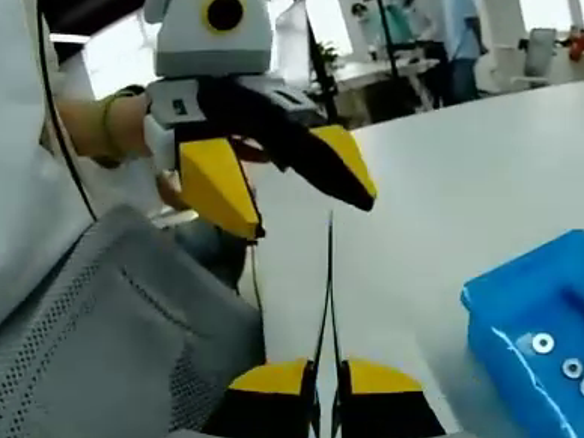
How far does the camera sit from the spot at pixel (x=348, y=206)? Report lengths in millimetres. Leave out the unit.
407
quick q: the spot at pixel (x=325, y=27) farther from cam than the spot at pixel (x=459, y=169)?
yes
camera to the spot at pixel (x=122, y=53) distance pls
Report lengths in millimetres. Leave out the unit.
3528
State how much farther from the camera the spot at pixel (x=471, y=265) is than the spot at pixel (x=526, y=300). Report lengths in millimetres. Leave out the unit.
71
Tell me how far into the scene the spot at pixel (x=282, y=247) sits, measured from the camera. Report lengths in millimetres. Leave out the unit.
370
